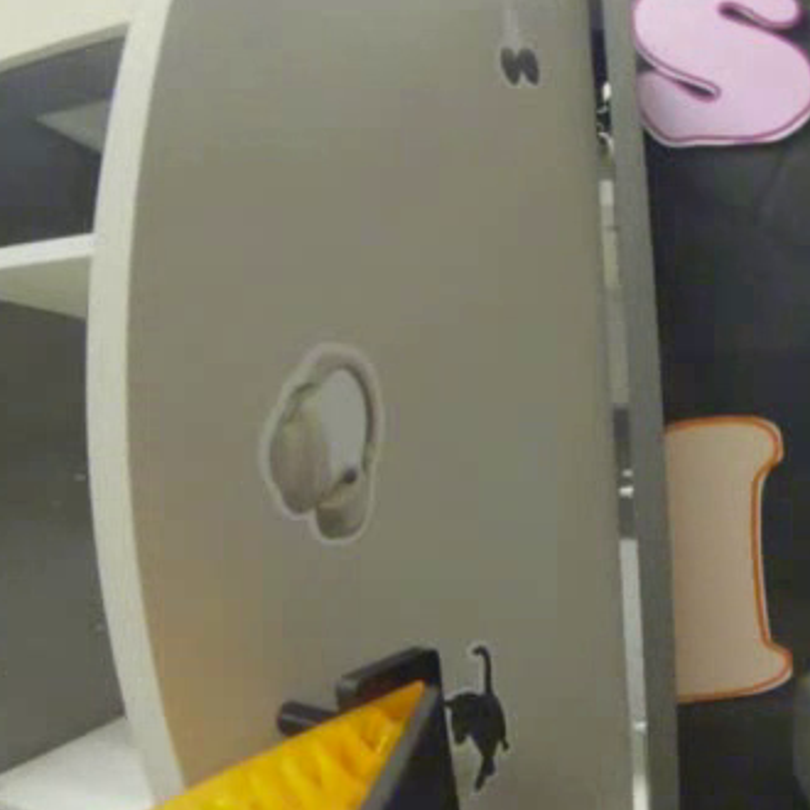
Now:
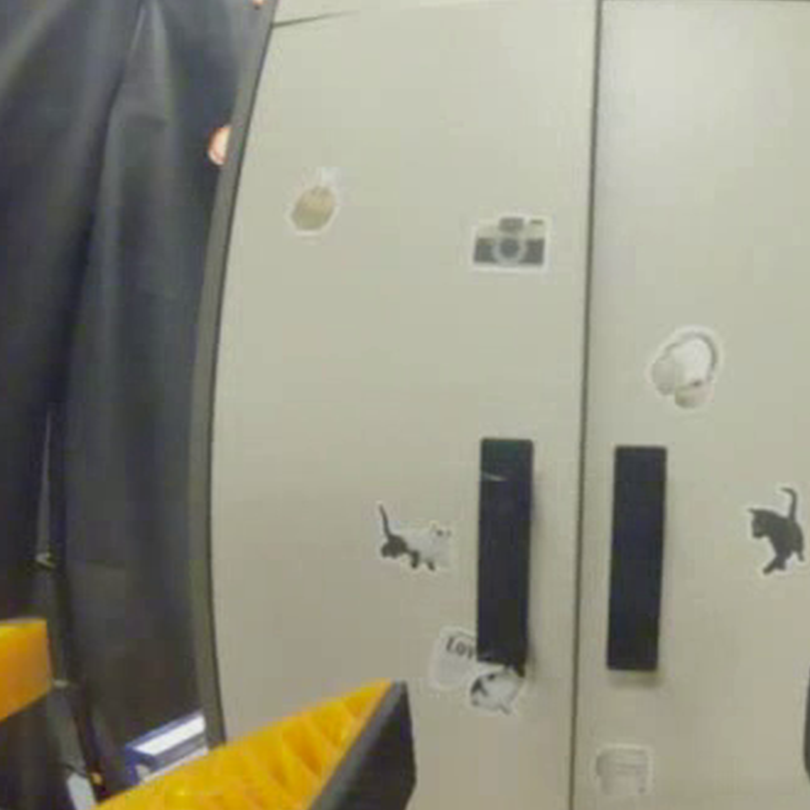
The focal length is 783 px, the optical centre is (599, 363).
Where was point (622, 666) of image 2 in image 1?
hidden
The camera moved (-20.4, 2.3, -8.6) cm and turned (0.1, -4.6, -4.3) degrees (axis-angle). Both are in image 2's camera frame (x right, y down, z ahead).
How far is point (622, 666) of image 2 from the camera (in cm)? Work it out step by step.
Match in image 1: hidden, so can't triangulate
Estimated depth ≈ 41.2 cm
